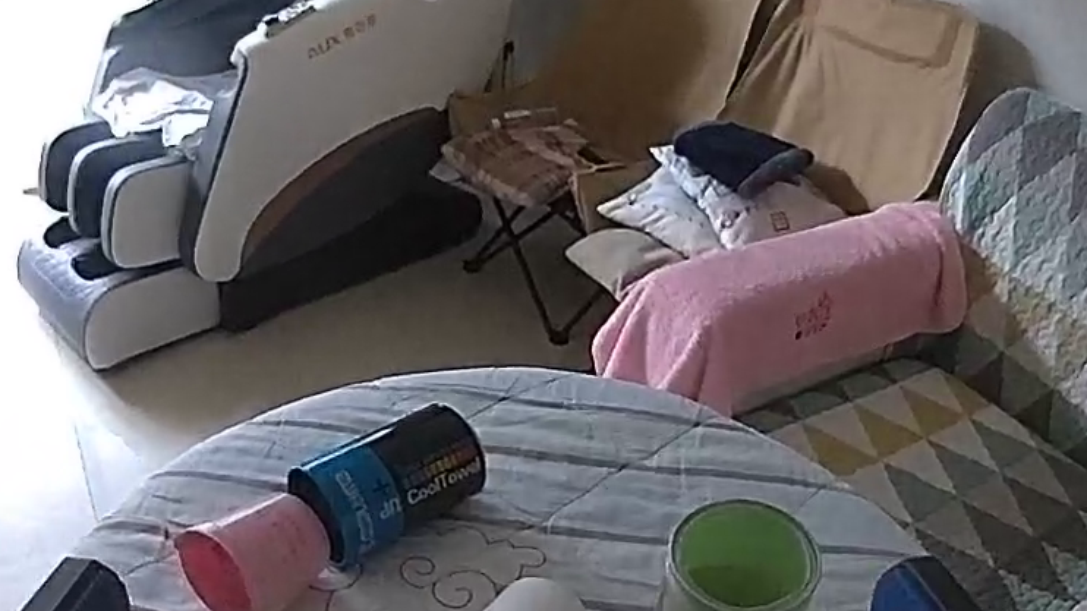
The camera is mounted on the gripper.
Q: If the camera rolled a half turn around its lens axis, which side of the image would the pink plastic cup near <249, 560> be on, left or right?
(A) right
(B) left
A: A
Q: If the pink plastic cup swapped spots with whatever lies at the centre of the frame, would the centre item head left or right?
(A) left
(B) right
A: A
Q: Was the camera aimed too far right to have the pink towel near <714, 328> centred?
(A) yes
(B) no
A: B
